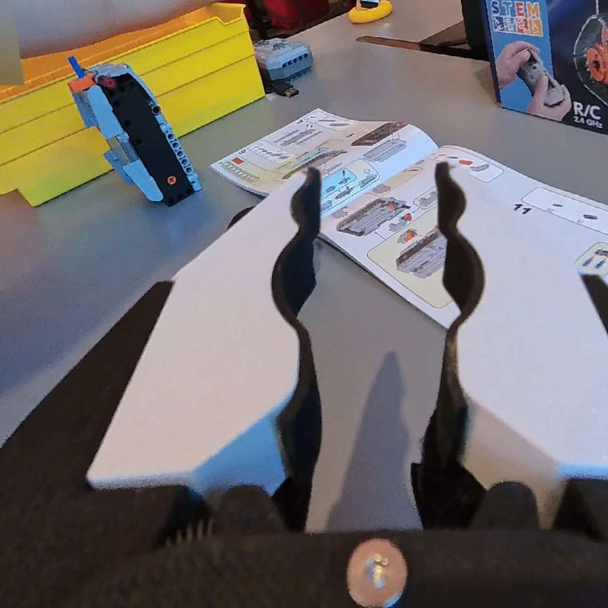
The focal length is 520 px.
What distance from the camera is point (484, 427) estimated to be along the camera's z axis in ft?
0.229

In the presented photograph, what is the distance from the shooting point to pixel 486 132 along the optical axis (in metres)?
0.371

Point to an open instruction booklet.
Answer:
[427,199]

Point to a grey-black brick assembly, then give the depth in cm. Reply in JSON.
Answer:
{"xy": [141, 132], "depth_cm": 40.7}

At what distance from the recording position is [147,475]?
7.2 cm

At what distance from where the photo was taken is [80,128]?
20.08 inches

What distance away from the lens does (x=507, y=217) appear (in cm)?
10.3

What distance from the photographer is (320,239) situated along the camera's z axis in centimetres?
33.9

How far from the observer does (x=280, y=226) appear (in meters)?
0.108

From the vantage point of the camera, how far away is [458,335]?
0.081m
